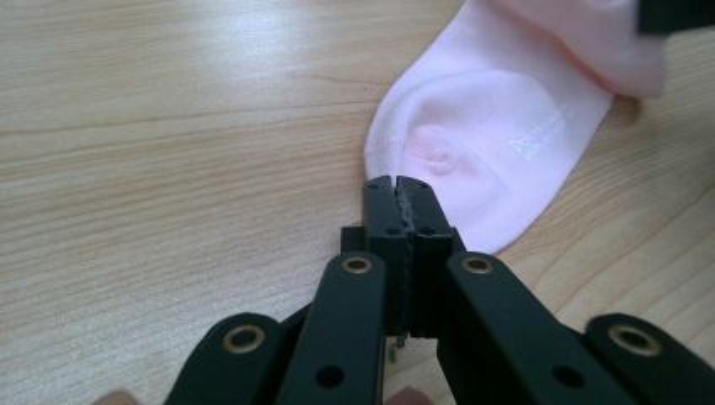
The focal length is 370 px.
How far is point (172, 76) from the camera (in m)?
0.127
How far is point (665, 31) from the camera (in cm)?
12.6
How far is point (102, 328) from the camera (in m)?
0.086
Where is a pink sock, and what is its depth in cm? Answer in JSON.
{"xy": [493, 112], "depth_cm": 13.4}
